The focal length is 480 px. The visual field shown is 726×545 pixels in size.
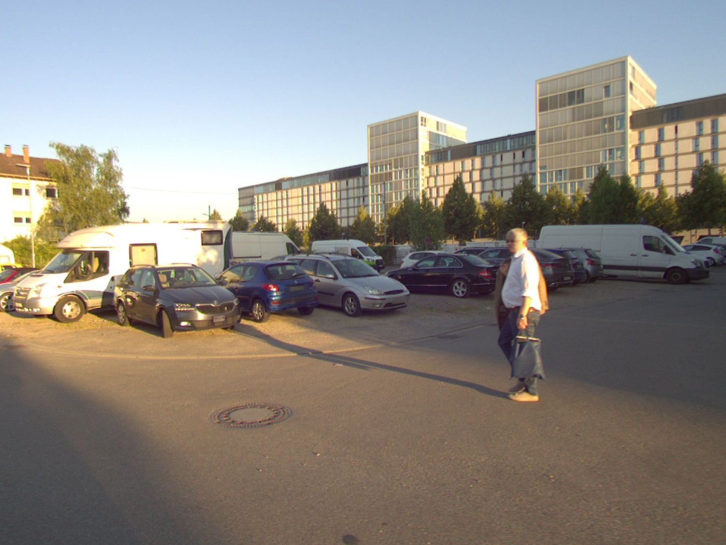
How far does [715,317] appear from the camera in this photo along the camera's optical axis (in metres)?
11.1

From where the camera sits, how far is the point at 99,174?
43575mm

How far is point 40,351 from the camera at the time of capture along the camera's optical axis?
27.4ft

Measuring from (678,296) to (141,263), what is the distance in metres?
15.9

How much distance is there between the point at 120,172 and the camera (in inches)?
1763

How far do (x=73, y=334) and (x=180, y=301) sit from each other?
3107mm

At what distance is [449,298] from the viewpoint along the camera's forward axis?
15.5 meters

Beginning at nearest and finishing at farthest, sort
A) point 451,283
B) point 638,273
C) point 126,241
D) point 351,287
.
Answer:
point 351,287, point 126,241, point 451,283, point 638,273

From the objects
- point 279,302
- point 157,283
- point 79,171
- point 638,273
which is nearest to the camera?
point 157,283

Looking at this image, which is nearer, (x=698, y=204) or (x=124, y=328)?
(x=124, y=328)

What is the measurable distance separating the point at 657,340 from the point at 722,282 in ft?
52.9

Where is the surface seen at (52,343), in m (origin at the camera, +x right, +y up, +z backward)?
(-6.14, -1.37, -9.02)

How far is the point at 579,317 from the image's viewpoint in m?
11.7

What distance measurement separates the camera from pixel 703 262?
2135cm

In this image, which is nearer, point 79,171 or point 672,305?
point 672,305

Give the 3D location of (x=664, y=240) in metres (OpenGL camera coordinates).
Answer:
(12.83, 1.32, -21.80)

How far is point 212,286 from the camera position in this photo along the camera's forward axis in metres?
10.3

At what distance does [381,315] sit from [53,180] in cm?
4237

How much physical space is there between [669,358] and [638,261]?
17492 mm

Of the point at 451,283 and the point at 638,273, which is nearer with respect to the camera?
the point at 451,283

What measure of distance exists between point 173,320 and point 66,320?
475cm

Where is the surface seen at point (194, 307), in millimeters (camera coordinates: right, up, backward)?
(-3300, -660, -9170)

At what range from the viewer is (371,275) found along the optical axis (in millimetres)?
12909
